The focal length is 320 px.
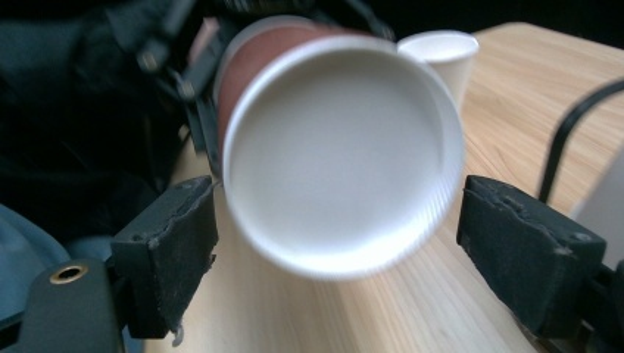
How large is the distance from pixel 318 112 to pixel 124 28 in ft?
0.859

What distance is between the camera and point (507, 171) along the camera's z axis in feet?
0.968

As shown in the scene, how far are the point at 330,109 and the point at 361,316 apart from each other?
174 mm

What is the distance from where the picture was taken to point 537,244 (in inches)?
2.55

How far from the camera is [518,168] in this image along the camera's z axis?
0.295 m

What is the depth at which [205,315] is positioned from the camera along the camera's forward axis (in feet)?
0.819

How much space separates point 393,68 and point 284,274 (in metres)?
0.208

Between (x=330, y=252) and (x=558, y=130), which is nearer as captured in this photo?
(x=330, y=252)

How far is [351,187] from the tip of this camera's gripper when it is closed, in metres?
0.007

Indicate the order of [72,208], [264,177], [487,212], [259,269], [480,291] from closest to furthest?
1. [487,212]
2. [264,177]
3. [480,291]
4. [259,269]
5. [72,208]

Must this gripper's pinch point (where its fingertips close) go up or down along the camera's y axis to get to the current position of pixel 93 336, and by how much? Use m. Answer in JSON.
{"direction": "down", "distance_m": 0.017}

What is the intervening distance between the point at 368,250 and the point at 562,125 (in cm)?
11.2

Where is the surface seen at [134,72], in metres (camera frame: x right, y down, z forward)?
(-0.163, -0.095, 0.293)

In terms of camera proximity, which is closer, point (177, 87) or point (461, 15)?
point (177, 87)

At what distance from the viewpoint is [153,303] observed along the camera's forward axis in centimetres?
6.5

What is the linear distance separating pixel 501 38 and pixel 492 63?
9.4 cm

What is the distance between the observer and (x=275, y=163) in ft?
0.337

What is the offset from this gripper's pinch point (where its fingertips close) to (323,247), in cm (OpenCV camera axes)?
(-0.5, 1.9, 0.1)

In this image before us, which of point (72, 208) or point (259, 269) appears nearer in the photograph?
point (259, 269)

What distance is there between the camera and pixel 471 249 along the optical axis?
8.9 centimetres

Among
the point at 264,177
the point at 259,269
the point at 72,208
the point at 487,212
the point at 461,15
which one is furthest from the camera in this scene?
the point at 461,15

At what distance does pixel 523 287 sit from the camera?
0.228 ft

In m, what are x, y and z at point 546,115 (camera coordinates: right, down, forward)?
(0.254, -0.066, 0.342)

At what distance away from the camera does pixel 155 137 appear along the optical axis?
42.2cm

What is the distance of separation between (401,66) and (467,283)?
0.617ft

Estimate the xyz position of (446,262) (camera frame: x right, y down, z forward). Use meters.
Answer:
(0.102, 0.065, 0.239)

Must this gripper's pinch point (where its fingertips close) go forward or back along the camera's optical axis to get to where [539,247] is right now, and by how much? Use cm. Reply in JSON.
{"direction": "back", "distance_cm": 4.8}
